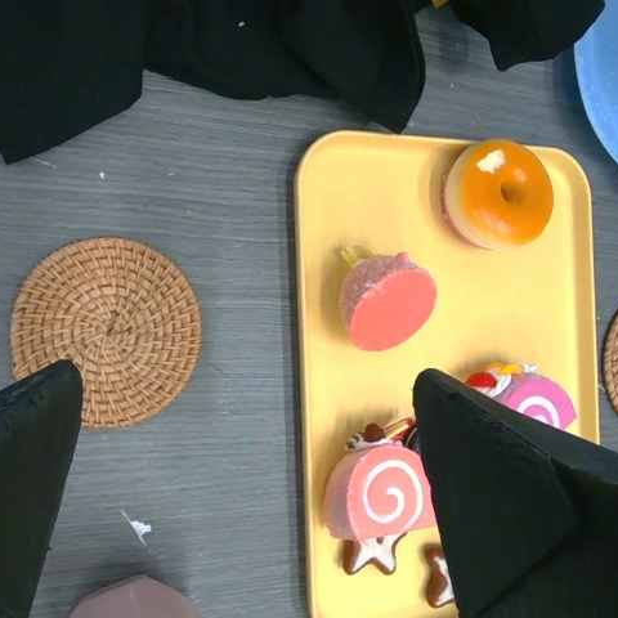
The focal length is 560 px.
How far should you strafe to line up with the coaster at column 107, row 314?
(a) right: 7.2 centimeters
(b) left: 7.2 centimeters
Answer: (b) left: 7.2 centimeters
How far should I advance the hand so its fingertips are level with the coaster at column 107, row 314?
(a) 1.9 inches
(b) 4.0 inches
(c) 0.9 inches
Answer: (b) 4.0 inches
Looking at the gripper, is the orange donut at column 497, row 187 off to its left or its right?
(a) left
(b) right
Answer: (b) right
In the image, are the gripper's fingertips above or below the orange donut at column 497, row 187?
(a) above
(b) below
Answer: (b) below
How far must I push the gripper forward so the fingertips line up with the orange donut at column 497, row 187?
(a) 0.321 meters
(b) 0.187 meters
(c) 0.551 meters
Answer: (b) 0.187 meters
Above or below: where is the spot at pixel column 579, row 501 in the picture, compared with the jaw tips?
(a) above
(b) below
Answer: (b) below
